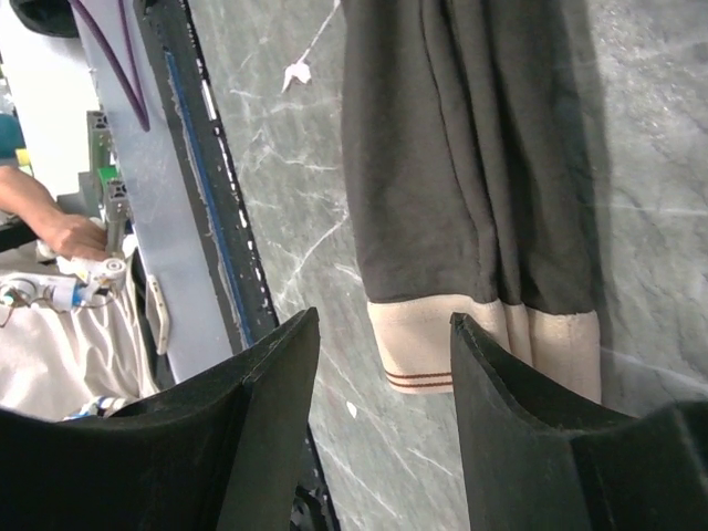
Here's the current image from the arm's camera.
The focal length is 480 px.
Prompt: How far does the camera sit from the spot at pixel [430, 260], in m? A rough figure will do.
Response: ~0.14 meters.

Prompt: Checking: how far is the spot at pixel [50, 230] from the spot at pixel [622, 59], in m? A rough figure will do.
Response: ~1.05 meters.

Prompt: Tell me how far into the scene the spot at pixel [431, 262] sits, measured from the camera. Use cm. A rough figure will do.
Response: ~14 centimeters.

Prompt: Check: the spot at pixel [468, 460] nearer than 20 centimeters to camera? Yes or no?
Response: Yes.

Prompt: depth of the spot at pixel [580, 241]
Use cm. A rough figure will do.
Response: ~12 centimeters.

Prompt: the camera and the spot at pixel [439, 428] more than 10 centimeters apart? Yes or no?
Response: Yes.

